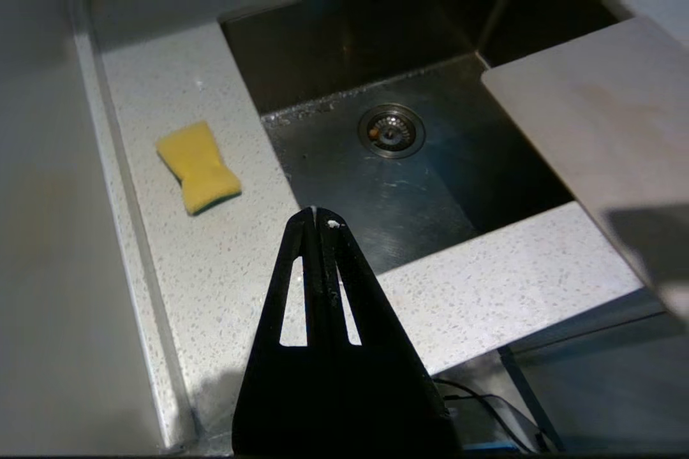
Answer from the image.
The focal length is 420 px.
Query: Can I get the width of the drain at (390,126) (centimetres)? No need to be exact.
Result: 12 centimetres.
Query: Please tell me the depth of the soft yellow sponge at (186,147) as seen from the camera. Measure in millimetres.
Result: 416 millimetres.
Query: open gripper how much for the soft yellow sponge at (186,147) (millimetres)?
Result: 47 millimetres.
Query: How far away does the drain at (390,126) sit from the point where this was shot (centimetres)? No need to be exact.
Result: 75 centimetres.
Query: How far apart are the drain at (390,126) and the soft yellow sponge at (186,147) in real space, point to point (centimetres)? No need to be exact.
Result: 45 centimetres.
